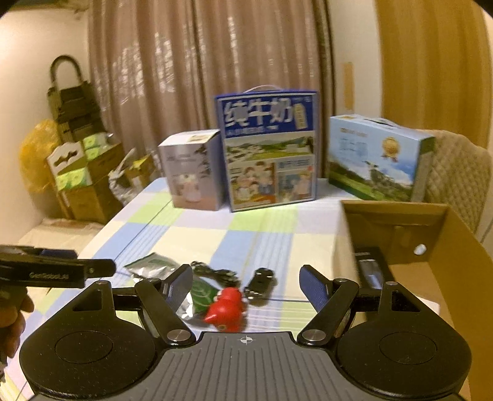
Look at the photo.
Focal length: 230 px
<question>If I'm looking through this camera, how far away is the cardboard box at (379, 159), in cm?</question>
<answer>Roughly 47.1 centimeters.</answer>
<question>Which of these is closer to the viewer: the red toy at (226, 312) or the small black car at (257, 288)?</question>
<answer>It's the red toy.</answer>
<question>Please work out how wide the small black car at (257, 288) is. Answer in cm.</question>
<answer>3.4 centimeters</answer>
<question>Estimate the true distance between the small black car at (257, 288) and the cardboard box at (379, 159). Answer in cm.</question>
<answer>Somewhere around 40.5 centimeters.</answer>
